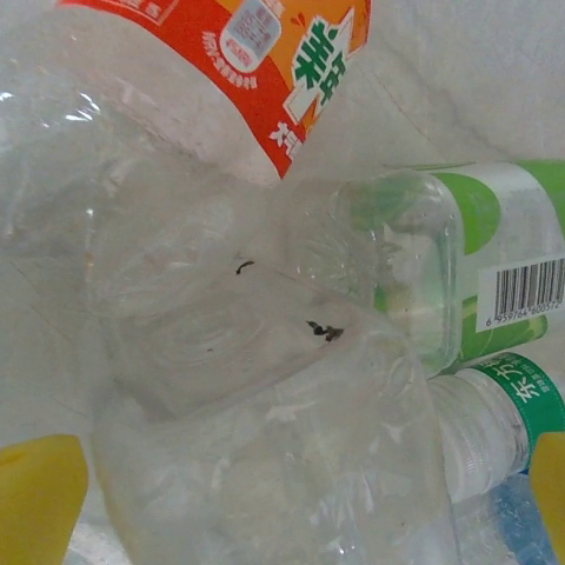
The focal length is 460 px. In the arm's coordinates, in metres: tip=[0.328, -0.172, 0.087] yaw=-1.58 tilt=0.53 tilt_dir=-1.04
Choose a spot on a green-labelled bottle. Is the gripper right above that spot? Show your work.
Green-labelled bottle: at (523, 247)
Where the gripper would land: (307, 458)
Offset right in the image ≈ 0.066 m
Offset up in the image ≈ 0.038 m
Image right, in the arm's axes = (cos(yaw), sin(yaw)) = (cos(-1.58), sin(-1.58)) = (-0.009, -1.000)
Image up, in the arm's axes = (-sin(yaw), cos(yaw)) = (1.000, -0.009)
Move = offset right · image right + offset up · image up = 0.066 · (-0.009, -1.000) + 0.038 · (1.000, -0.009) = (0.037, -0.066) m
Target = tip + move = (0.328, -0.172) + (0.037, -0.066) = (0.365, -0.238) m
Length of the move = √(0.037² + (-0.066)²) = 0.076 m
Lined up (within 0.02 m)? 0.076 ≥ 0.02, so no
